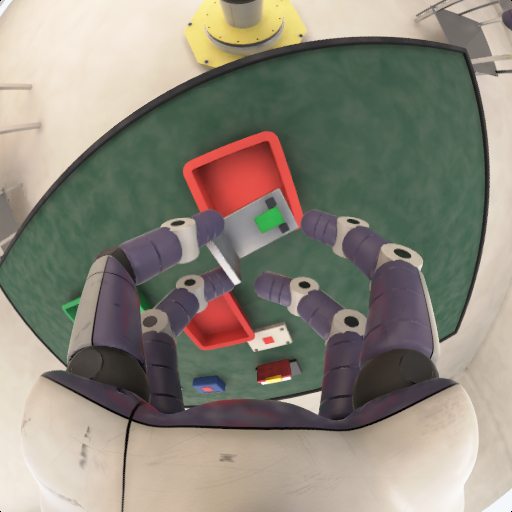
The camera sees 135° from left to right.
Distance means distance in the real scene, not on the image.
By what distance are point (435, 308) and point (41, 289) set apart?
47.79 inches

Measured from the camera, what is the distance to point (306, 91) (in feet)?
0.836

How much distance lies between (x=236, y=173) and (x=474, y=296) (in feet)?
9.212

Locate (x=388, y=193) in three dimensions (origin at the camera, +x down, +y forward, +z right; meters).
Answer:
(-0.112, 0.328, 0.236)

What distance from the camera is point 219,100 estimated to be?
10.36 inches

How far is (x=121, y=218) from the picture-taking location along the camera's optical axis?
352 mm

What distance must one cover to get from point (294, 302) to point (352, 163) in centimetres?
25.9

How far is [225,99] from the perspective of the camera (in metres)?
0.263

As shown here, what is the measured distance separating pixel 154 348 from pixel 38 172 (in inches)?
73.88

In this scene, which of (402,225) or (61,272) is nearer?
(402,225)

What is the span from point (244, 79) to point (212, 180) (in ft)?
0.553

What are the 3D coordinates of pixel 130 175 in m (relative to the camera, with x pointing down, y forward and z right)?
(-0.138, 0.314, -0.216)

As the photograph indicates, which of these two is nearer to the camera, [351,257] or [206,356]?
[351,257]

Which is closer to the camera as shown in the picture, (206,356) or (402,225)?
(402,225)

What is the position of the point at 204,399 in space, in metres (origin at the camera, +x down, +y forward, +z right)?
(0.547, 0.690, -0.196)

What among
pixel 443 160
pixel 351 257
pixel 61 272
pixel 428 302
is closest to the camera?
pixel 428 302

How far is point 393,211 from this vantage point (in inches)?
13.54

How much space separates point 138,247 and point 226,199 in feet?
0.779

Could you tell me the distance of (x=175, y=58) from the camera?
0.729 m

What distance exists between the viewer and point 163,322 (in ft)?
0.458

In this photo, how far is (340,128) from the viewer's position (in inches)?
11.06

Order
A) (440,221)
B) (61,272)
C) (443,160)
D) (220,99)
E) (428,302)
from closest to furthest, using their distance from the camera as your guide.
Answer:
1. (428,302)
2. (220,99)
3. (443,160)
4. (440,221)
5. (61,272)

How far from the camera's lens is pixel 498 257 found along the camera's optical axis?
4.212 ft
